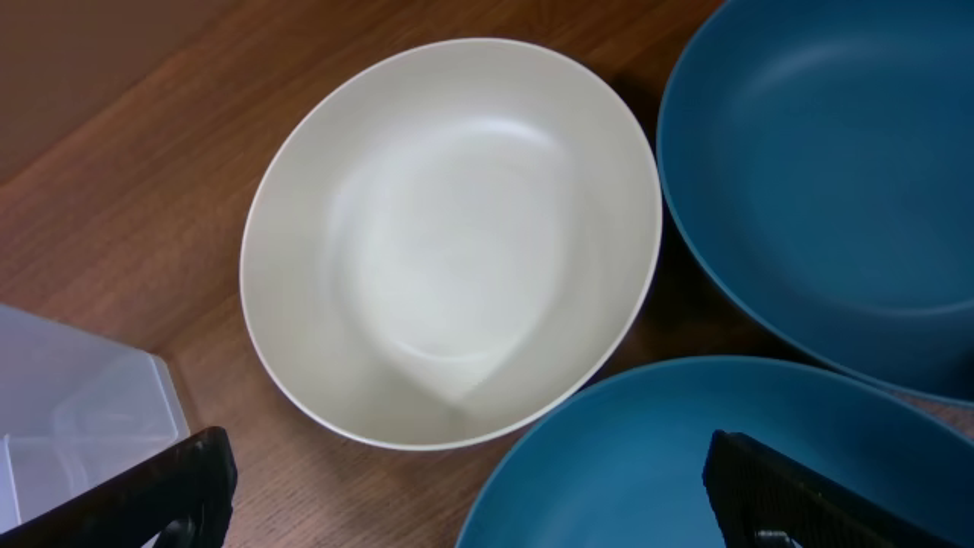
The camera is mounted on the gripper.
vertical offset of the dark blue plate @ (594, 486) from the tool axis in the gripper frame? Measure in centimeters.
9.6cm down

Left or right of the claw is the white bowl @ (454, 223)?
left

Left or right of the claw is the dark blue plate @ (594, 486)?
right

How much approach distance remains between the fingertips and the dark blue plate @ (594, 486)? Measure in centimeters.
7.9cm

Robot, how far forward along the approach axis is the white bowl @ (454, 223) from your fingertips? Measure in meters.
0.191m

